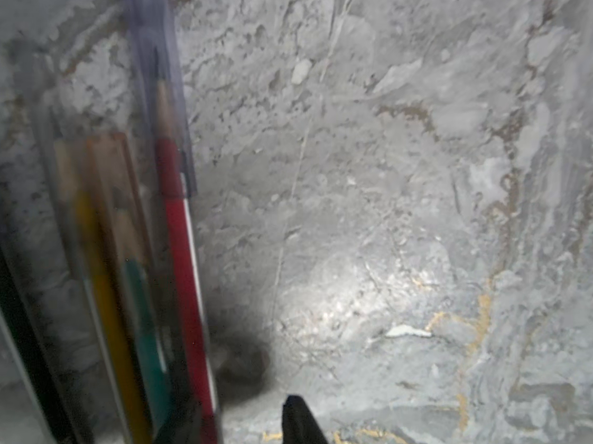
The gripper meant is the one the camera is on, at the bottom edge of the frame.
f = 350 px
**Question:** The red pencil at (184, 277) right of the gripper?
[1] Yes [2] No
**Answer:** [2] No

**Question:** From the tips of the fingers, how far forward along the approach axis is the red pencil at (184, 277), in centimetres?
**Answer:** 1.5 cm

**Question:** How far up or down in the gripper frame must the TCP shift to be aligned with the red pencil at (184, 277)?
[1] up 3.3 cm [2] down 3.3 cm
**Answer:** [1] up 3.3 cm

